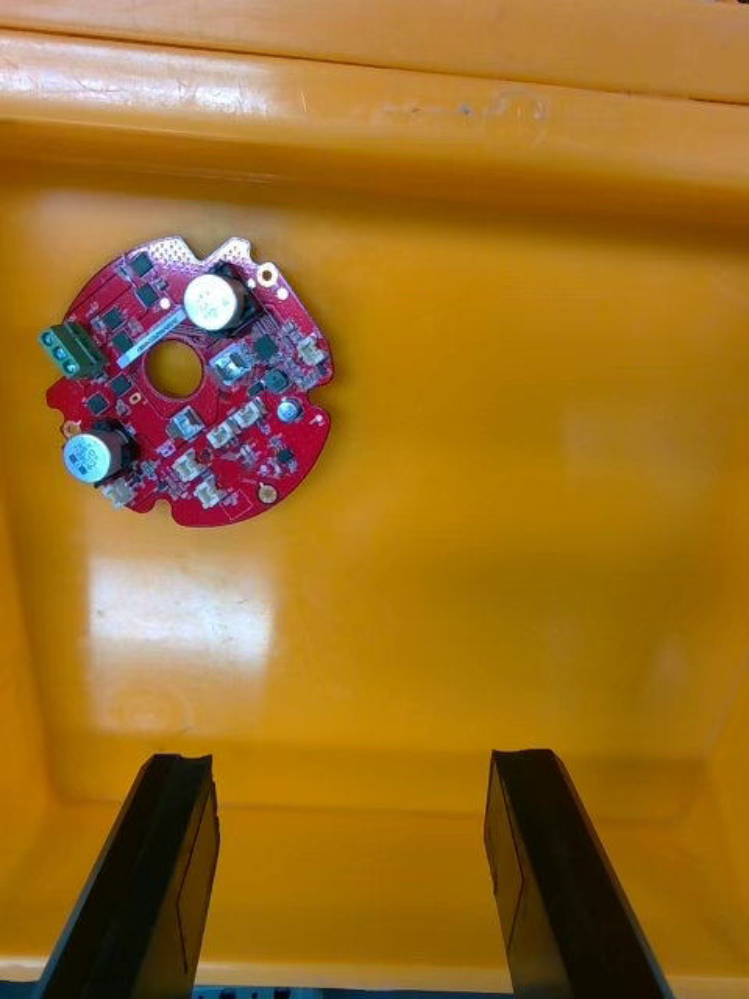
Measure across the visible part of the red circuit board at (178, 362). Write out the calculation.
Actual size ≈ 9.1 cm
Endpoints: (111, 262), (274, 504)
Apparent size = √((274 - 111)² + (504 - 262)²) = 292 px
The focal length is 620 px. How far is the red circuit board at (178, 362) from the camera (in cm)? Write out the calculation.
Depth = focal length · actual size / apparent size = 620 · 9.1 / 292 = 19.3 cm
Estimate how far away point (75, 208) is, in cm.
18.5
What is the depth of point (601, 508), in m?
0.226
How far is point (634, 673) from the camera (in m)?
0.258
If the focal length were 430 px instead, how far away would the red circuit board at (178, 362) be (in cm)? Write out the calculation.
Depth = focal length · actual size / apparent size = 430 · 9.1 / 292 = 13.4 cm
